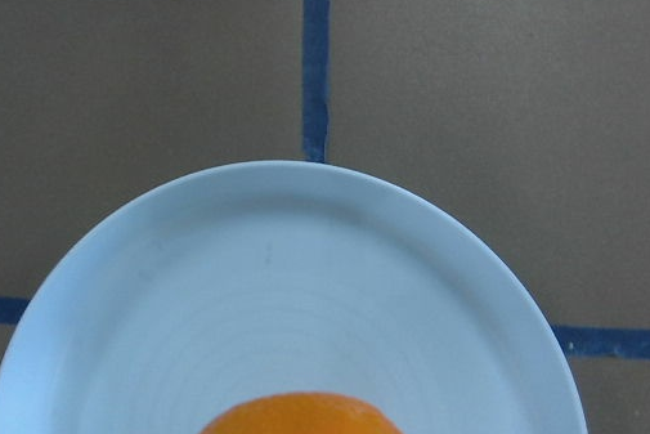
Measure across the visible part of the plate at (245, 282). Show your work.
Actual size ≈ 17.0 cm
Edge pixels: (17, 328), (550, 328)
Size in pixels = 550 - 17 = 533 px
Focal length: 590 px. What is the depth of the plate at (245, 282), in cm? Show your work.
Depth = focal length × actual size / size in pixels = 590 × 17.0 / 533 = 18.8 cm
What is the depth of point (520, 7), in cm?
21.9
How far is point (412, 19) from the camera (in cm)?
22.2
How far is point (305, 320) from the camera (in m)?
0.204
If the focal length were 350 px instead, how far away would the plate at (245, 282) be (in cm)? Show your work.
Depth = focal length × actual size / size in pixels = 350 × 17.0 / 533 = 11.2 cm
